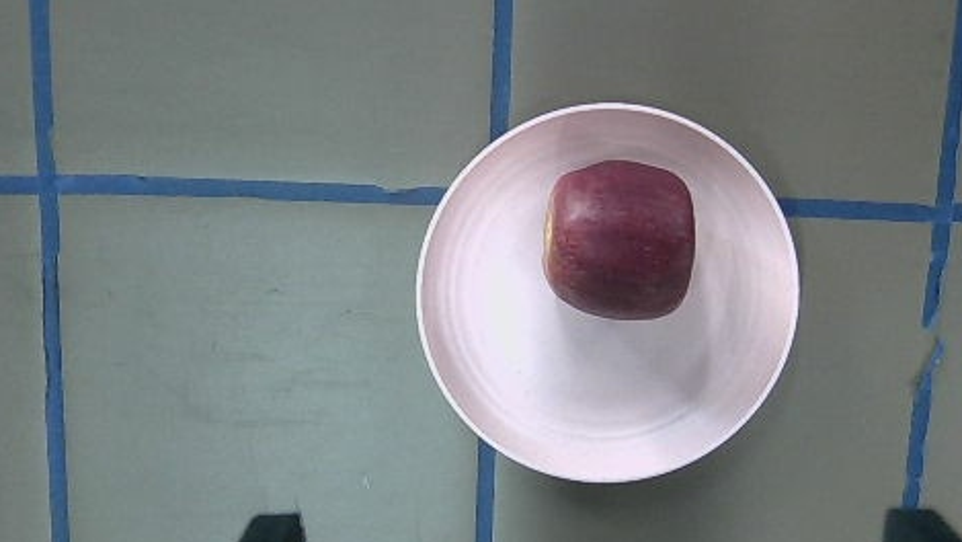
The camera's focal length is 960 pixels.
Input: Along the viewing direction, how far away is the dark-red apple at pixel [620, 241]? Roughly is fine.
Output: 43 centimetres
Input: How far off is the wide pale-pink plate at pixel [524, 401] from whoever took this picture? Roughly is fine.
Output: 52 centimetres
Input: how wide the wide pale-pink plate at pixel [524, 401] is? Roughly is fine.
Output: 20 centimetres
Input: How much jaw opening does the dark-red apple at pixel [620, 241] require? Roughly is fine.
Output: 7 centimetres
